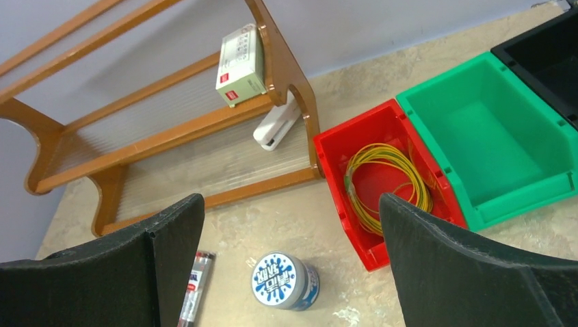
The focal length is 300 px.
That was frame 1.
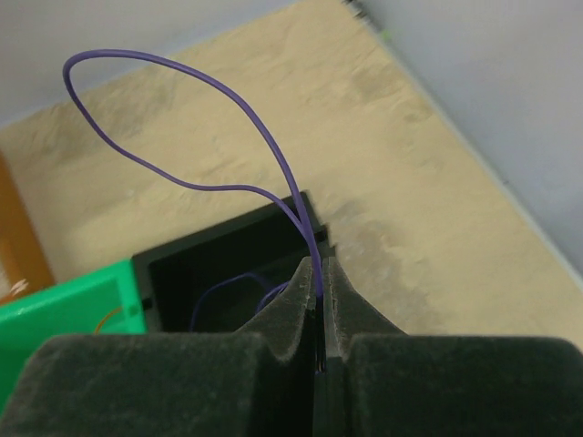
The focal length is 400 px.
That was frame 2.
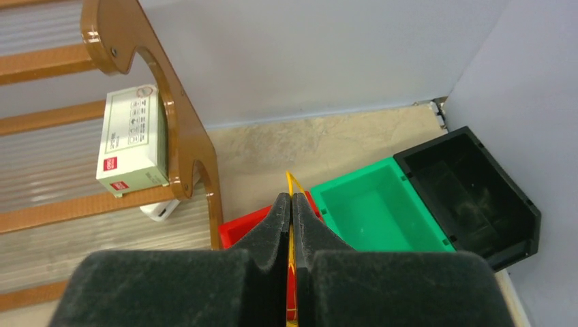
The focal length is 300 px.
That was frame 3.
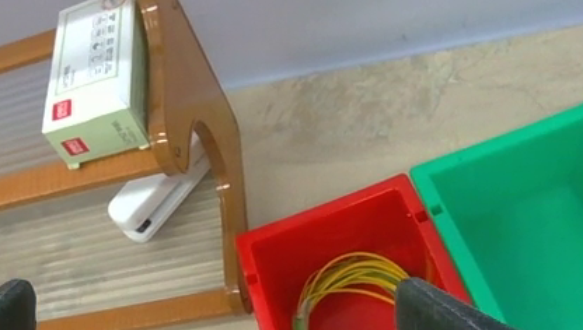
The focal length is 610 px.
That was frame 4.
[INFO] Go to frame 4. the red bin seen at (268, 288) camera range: 39.1 cm
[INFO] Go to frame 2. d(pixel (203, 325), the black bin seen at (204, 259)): 6.6 cm
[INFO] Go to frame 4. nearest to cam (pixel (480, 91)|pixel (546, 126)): pixel (546, 126)
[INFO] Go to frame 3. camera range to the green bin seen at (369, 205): 43.9 cm
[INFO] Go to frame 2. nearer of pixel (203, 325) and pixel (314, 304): pixel (314, 304)
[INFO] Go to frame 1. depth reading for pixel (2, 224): 70.5 cm
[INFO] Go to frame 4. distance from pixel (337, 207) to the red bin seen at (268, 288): 6.9 cm
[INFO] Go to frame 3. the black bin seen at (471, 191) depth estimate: 43.8 cm
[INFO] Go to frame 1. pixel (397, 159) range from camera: 40.7 cm
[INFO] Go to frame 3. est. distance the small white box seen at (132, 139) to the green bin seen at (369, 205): 31.9 cm
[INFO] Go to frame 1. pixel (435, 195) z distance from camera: 35.8 cm
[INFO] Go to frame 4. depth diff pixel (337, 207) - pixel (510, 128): -9.8 cm
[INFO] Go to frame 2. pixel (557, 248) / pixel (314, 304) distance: 29.2 cm
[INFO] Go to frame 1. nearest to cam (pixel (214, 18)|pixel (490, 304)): pixel (490, 304)
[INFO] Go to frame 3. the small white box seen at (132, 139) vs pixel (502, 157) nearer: the small white box seen at (132, 139)
